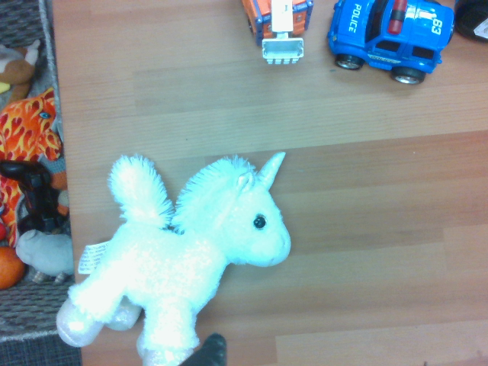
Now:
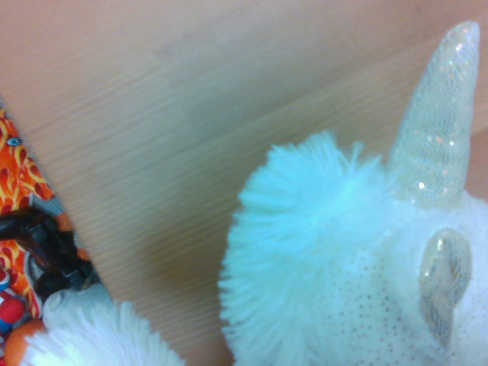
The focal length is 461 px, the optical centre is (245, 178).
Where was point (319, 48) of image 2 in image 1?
[190, 90]
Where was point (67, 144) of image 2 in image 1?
[75, 97]
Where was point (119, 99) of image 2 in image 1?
[103, 85]
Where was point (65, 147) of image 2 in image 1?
[74, 98]
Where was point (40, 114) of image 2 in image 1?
[69, 81]
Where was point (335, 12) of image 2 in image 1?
[200, 78]
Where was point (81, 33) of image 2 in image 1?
[97, 55]
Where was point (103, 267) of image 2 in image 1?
[71, 154]
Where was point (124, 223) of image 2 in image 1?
[87, 138]
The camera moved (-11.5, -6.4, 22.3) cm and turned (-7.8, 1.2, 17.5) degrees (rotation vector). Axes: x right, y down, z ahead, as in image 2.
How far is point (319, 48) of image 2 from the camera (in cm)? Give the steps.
In image 1: (190, 90)
Lens distortion: small
Corrected for the turn = (190, 90) rotated by (7.8, -1.2, -17.5) degrees = (144, 47)
Shift in x = 144 − 319 = -175 px
Pixels from centre = 144 − 245 = -101 px
Depth = (focal length × move right − pixels from centre × move ahead) ÷ shift = (461 × (-11.5) − (-101) × 22.3) ÷ (-175) = (-5301.5 − (-2252.3)) ÷ (-175) = -3049.2 ÷ (-175) = 17.4 cm
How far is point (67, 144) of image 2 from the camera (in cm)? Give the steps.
In image 1: (75, 97)
Lens distortion: small
Corrected for the turn = (75, 97) rotated by (7.8, -1.2, -17.5) degrees = (33, 90)
Shift in y = 90 − 144 = -54 px
Pixels from centre = 90 − 178 = -88 px
Depth = (focal length × move down − pixels from centre × move ahead) ÷ shift = (461 × (-6.4) − (-88) × 22.3) ÷ (-54) = (-2950.4 − (-1962.4)) ÷ (-54) = -988 ÷ (-54) = 18.3 cm
